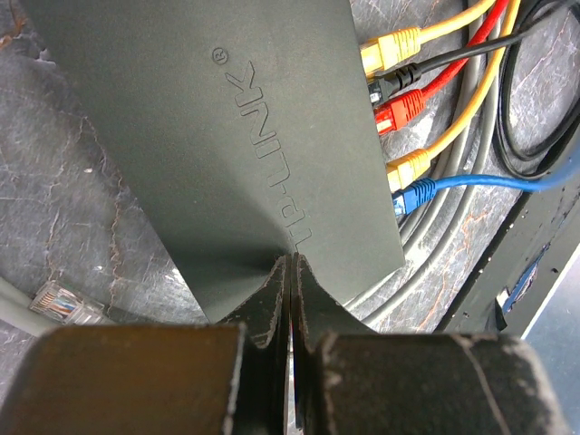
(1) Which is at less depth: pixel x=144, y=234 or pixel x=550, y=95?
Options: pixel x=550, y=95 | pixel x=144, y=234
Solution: pixel x=144, y=234
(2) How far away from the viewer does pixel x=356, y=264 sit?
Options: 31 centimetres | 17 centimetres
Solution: 17 centimetres
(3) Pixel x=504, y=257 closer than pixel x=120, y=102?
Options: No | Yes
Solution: No
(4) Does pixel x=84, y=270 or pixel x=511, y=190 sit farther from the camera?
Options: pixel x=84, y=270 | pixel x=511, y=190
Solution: pixel x=511, y=190
